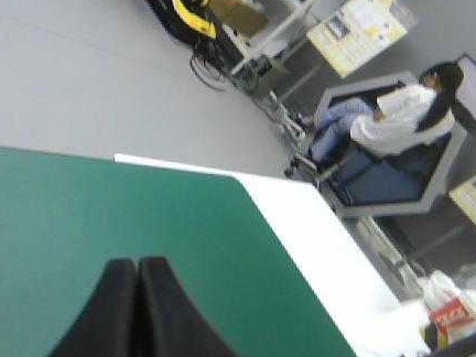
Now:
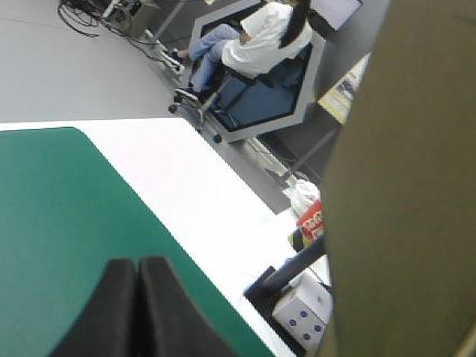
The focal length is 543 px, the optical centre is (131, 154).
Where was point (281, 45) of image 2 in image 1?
[417, 129]
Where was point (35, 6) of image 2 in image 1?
[170, 55]
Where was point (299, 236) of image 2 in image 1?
[433, 330]
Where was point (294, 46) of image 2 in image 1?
[432, 133]
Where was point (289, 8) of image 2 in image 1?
[432, 93]
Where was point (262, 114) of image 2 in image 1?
[384, 195]
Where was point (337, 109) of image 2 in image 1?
[470, 206]
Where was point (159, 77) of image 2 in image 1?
[278, 140]
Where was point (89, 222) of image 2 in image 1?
[247, 267]
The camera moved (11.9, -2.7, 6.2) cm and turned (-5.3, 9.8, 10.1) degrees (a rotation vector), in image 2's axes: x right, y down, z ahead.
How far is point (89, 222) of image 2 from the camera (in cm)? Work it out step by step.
Same point in image 1: (247, 267)
Lens distortion: small
Without the rotation = (247, 267) rotated by (5.3, -9.8, -10.1) degrees = (165, 200)
Disparity in x = 165 − 89 = 76 px
Pixels from centre = 165 − 131 = 34 px
Depth = (focal length × move right − pixels from centre × move ahead) / disparity = (543 × 11.9 − 34 × 6.2) / 76 = (6461.7 − 210.8) / 76 = 6250.9 / 76 = 82.2 cm
